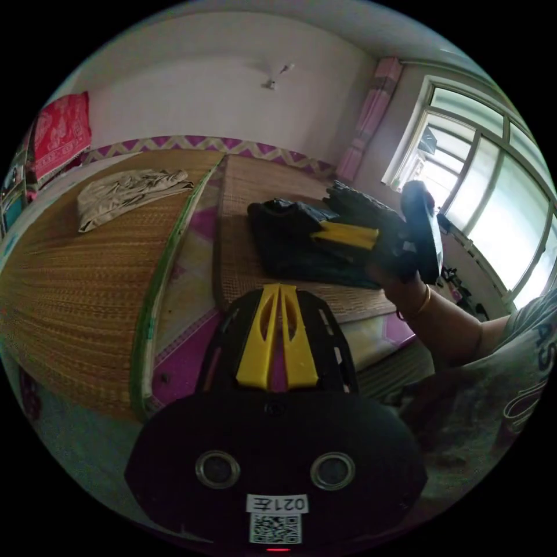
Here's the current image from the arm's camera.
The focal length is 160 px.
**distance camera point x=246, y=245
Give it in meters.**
Approximately 0.379 m.

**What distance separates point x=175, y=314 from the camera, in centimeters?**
Its depth is about 23.1 cm.

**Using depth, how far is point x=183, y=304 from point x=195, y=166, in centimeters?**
Estimated: 92.7 cm.

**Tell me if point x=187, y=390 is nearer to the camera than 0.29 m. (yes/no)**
yes

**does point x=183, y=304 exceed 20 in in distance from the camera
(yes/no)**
no

